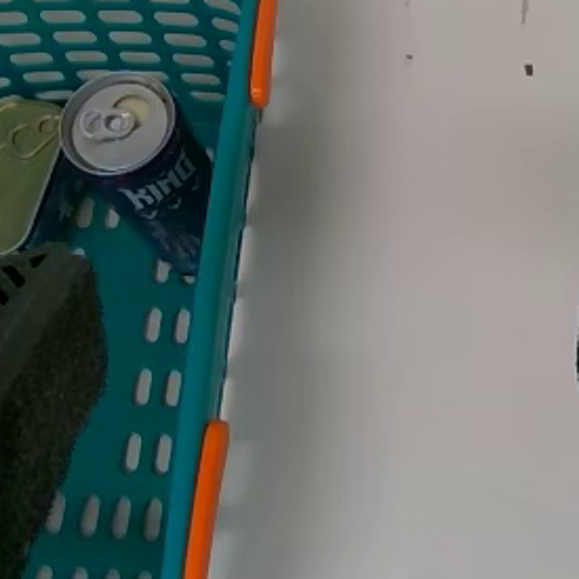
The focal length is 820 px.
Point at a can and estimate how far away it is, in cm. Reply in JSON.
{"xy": [127, 135], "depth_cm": 37.5}
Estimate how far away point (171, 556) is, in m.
0.26
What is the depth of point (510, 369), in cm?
34.2
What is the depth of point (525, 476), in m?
0.33
